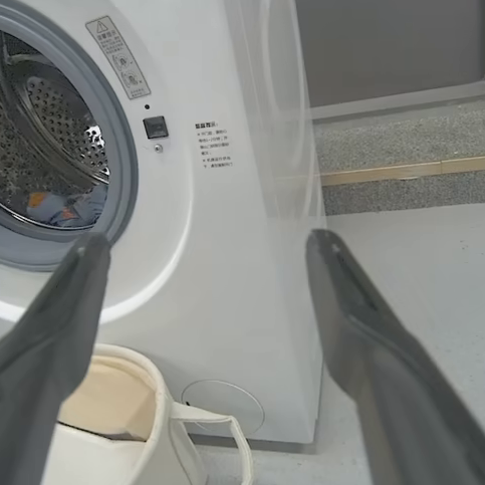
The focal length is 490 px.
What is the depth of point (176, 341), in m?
0.609
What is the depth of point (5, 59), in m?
0.894
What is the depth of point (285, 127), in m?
0.631
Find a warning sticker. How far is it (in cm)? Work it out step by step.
Position in the image: (102, 28)
Edges: (97, 19), (142, 95)
Apparent size = sqrt((142 - 97)**2 + (95 - 19)**2) = 88 px
True size ~ 8.4 cm
Distance from the camera = focal length * true size / apparent size = 490 * 8.4 / 88 = 46.8 cm
